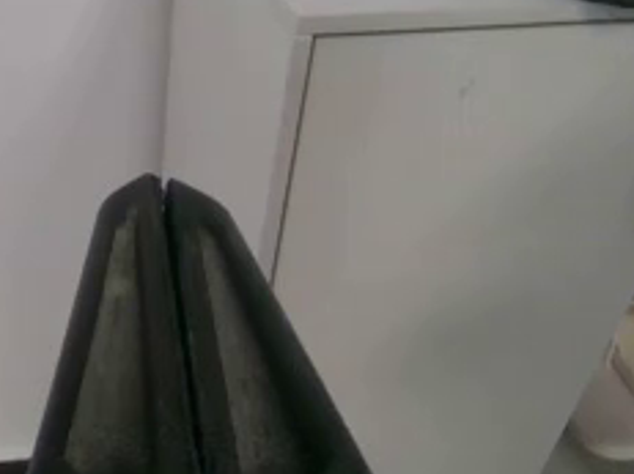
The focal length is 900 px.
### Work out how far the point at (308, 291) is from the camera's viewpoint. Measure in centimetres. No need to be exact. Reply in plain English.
I'd say 50 cm.

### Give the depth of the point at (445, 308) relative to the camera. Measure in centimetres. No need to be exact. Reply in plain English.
About 54 cm from the camera.

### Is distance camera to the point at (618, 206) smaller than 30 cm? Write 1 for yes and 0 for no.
0

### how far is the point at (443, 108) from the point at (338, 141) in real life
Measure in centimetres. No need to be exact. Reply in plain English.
Best guess: 5 cm.

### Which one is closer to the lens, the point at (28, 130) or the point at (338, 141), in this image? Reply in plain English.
It's the point at (338, 141).

